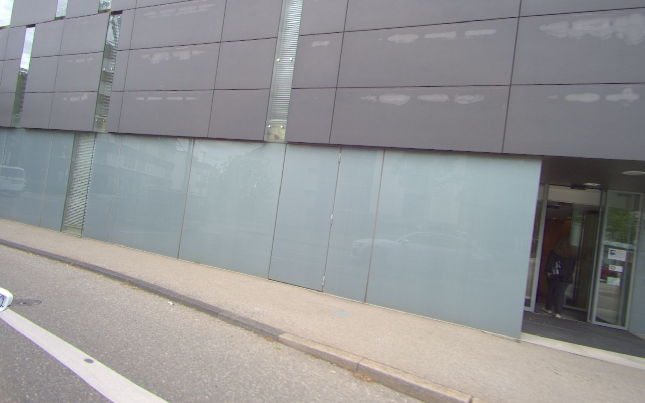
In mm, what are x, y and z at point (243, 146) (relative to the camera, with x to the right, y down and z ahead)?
(-1770, -1343, 7277)

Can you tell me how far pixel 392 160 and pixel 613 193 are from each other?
16.5 feet

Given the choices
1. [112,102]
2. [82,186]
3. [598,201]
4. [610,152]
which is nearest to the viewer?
[610,152]

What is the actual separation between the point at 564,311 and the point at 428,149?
16.9ft

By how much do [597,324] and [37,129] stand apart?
50.5 feet

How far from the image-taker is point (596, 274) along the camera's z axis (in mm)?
7021

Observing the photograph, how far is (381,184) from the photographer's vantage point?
6093 millimetres

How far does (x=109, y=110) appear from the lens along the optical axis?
8.81 m

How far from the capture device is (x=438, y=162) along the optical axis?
5762 millimetres

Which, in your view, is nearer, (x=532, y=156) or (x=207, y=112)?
(x=532, y=156)

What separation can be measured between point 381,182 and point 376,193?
224 millimetres

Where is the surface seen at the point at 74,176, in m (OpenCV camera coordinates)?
(-7.22, -0.94, 9.56)

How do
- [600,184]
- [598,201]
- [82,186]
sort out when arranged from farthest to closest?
1. [82,186]
2. [598,201]
3. [600,184]

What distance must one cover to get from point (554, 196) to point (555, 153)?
10.9 ft

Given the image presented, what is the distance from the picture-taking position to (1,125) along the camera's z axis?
10625mm

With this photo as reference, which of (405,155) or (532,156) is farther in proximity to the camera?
(405,155)

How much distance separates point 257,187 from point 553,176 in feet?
21.0

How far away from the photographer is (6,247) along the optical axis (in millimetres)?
6788

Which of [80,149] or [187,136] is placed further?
[80,149]

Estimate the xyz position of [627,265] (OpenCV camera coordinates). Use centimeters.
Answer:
(638, 112, 698)

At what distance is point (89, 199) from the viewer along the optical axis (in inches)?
357

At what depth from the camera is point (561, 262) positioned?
283 inches

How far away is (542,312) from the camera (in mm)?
7531
